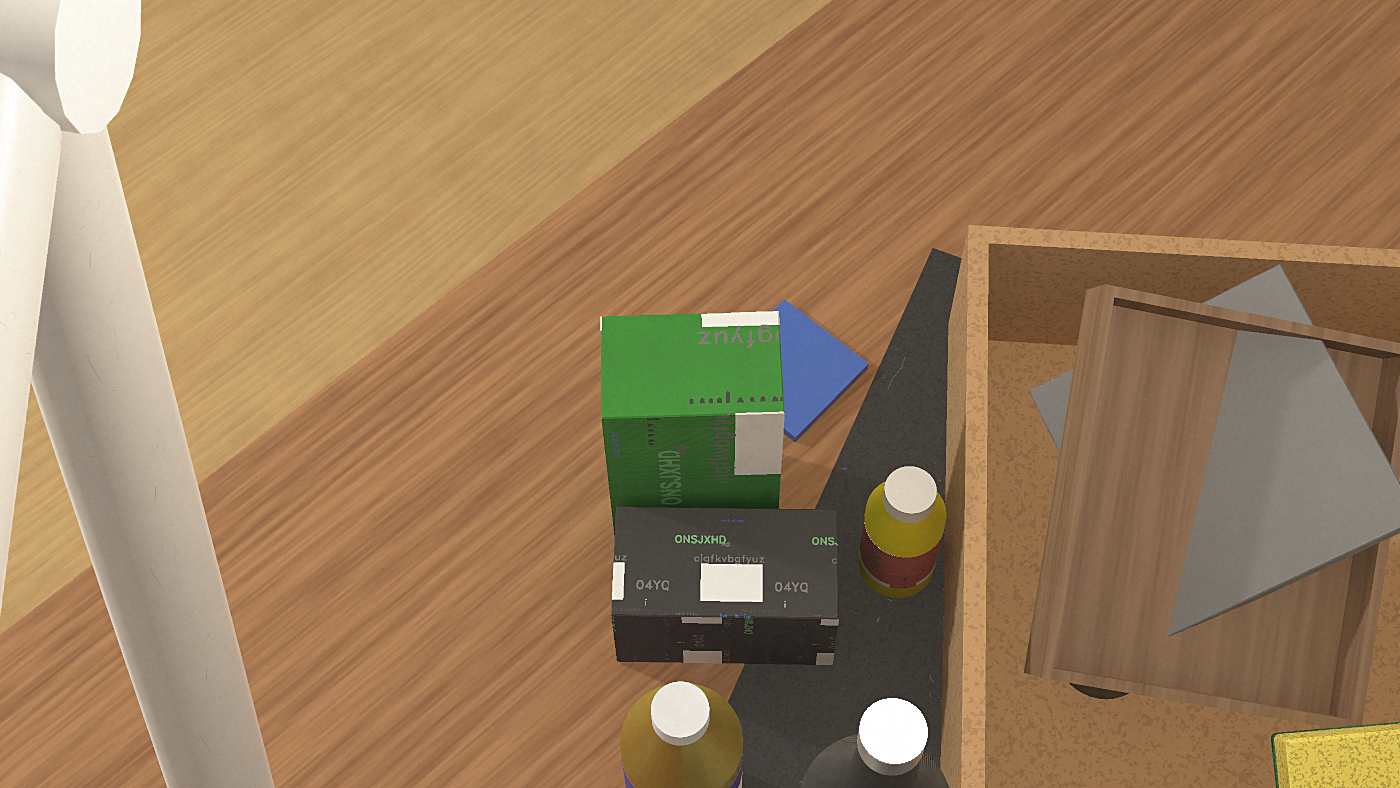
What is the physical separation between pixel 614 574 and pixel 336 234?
4.101 feet

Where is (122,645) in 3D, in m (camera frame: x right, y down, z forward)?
(-0.249, 0.108, 0.865)

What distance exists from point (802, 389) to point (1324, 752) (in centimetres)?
40.1

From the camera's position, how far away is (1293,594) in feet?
3.720

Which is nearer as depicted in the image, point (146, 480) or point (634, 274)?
point (146, 480)

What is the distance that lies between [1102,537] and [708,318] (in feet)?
0.824

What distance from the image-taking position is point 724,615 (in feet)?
3.780

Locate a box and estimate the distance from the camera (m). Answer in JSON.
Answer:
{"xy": [692, 409], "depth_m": 1.101}

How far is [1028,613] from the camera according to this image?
1.229 metres

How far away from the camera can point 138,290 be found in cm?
71.3

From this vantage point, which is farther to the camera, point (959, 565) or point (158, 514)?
point (959, 565)

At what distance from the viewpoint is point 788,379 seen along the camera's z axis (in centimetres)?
130.3

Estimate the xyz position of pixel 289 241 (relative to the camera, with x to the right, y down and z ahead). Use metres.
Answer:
(-0.473, -0.176, 2.319)

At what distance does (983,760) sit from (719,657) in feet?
0.666

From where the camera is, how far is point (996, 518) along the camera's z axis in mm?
1259

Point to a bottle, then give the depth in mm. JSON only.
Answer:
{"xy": [682, 740], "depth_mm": 1028}

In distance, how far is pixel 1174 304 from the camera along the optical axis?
1102 millimetres

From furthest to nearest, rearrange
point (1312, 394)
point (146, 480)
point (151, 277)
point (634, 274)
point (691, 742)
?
point (151, 277)
point (634, 274)
point (1312, 394)
point (691, 742)
point (146, 480)

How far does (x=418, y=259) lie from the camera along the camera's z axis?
2306 mm
